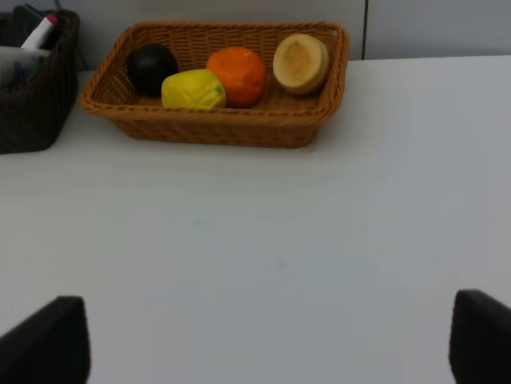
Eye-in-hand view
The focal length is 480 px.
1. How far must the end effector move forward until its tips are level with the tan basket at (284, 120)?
389 mm
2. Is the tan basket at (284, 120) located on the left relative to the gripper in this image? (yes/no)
no
